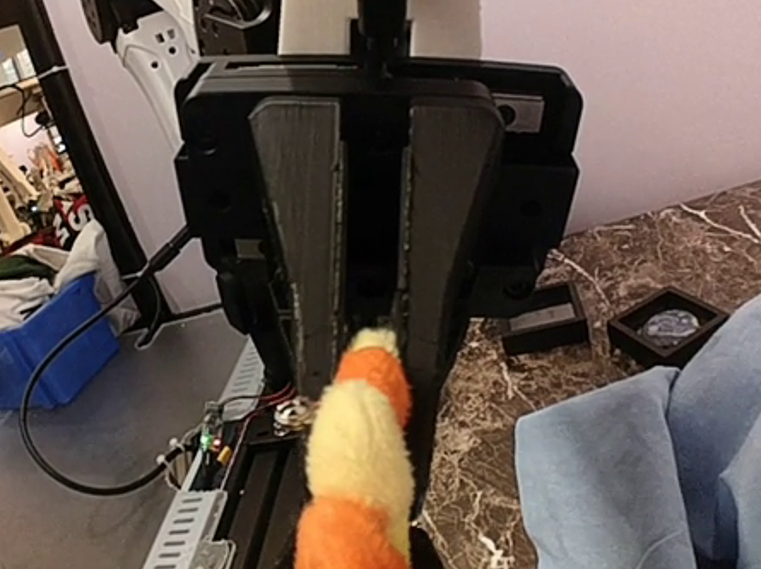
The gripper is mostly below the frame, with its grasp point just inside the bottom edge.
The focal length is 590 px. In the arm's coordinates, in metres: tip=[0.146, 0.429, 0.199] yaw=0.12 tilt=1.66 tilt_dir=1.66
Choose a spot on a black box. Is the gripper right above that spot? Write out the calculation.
Black box: pixel (623, 330)
Going straight down, the gripper lands: below the picture
Gap right in the picture ≈ 0.156 m
Gap up in the picture ≈ 0.286 m
Picture right, in the arm's axes = (cos(yaw), sin(yaw)) = (cos(0.12), sin(0.12)) = (0.993, 0.120)
Picture up, in the arm's axes = (-sin(yaw), cos(yaw)) = (-0.120, 0.993)
Move = gap right × picture right + gap up × picture up = 0.156 × (0.993, 0.120) + 0.286 × (-0.120, 0.993) = (0.121, 0.303) m
Goal = tip + move = (0.146, 0.429) + (0.121, 0.303) = (0.267, 0.732) m
Distance to move = √(0.121² + 0.303²) = 0.326 m
Lined up (within 0.02 m)? 0.326 ≥ 0.02, so no
